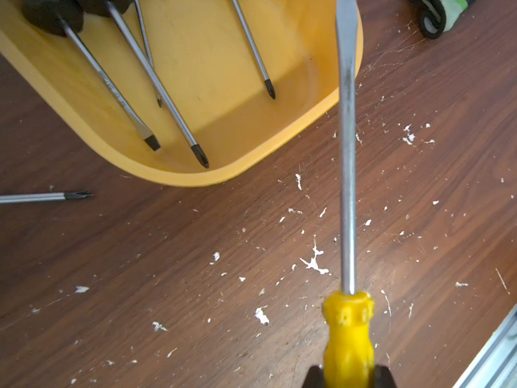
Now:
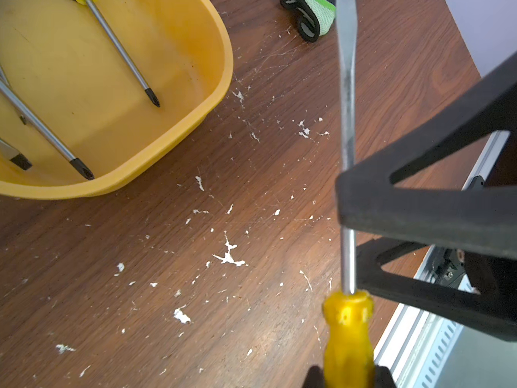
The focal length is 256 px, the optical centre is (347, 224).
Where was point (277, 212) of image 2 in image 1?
[368, 222]
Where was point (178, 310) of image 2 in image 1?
[259, 310]
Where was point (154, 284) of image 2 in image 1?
[242, 279]
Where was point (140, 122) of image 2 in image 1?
[257, 113]
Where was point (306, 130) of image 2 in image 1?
[410, 136]
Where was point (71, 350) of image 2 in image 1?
[164, 329]
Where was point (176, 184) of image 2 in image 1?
[277, 179]
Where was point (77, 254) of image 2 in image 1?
[183, 237]
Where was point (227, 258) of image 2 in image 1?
[312, 264]
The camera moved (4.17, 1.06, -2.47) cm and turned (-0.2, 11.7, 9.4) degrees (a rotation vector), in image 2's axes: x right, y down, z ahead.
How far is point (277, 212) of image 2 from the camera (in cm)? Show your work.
Match in image 1: (368, 222)
Lens distortion: small
Without the rotation = (368, 222) rotated by (0.2, -11.7, -9.4) degrees = (315, 222)
Shift in x = 315 - 277 = 38 px
Pixels from centre = 315 - 347 = -32 px
Depth = (focal length × move right - pixels from centre × move ahead) / shift = (256 × 4.17 - (-32) × (-2.47)) / 38 = (1067.52 - 79.04) / 38 = 988.48 / 38 = 26.0 cm
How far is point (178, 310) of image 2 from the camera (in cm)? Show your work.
Match in image 1: (259, 310)
Lens distortion: small, but non-square pixels can throw off triangulation
Depth by eye ≈ 21.2 cm
